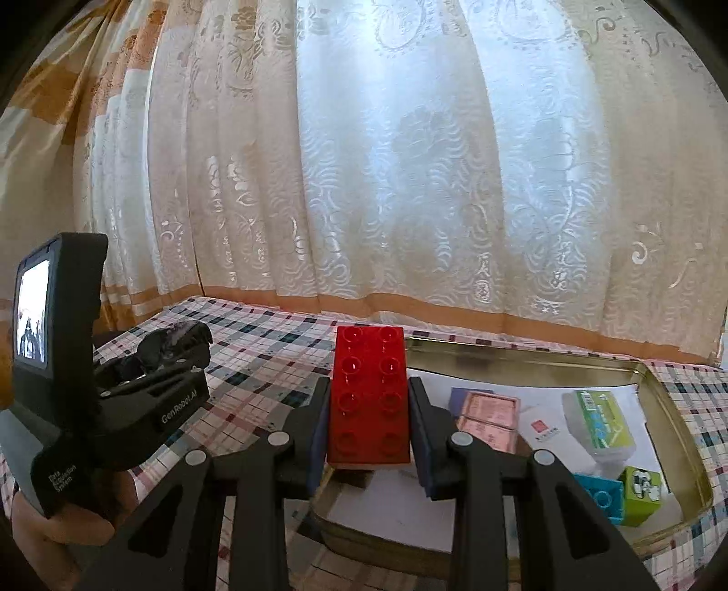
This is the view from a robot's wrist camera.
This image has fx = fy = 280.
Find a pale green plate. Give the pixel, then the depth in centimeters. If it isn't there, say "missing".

missing

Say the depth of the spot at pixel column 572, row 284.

roughly 28.8cm

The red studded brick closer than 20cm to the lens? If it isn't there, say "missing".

yes

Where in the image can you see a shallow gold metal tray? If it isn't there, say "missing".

column 523, row 358

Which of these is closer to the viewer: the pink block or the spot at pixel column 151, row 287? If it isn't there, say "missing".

the pink block

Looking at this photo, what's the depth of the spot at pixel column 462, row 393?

roughly 22.6cm

